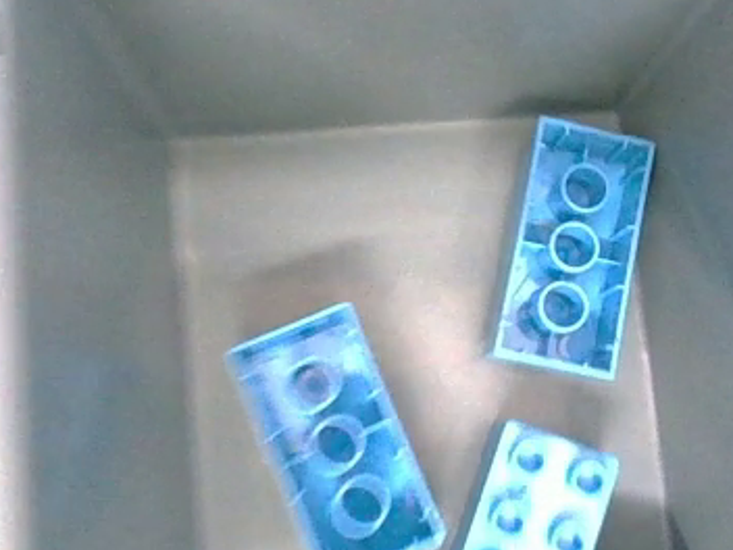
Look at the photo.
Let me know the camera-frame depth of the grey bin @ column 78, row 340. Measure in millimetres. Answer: About 142 millimetres from the camera.
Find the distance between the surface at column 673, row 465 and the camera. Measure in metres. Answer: The camera is 0.214 metres from the surface at column 673, row 465.
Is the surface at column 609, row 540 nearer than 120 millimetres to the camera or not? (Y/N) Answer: N
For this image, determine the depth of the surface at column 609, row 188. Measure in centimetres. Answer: The camera is 21.3 centimetres from the surface at column 609, row 188.
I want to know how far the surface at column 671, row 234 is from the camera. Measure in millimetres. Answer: Around 204 millimetres.
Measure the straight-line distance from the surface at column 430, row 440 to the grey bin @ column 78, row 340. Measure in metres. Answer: Roughly 0.109 metres.
